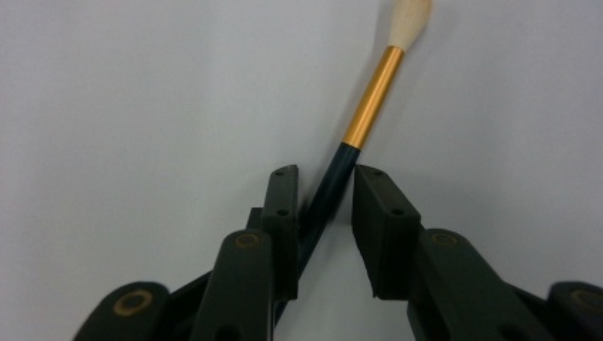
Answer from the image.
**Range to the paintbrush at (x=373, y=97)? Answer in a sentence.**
Judging by eye, the paintbrush at (x=373, y=97) is 4.2in from the camera.

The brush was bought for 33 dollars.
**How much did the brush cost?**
The brush cost 33 dollars.

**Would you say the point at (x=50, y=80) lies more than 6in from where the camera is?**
no

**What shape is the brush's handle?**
The handle is long, thin and straight, like a slim rod.

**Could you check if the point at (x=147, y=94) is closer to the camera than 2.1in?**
no

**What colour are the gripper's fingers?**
The gripper's fingers are black.

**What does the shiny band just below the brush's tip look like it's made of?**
Metal, by the look of it

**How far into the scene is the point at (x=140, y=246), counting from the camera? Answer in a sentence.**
Looking through the camera, the point at (x=140, y=246) is about 4.5in away.

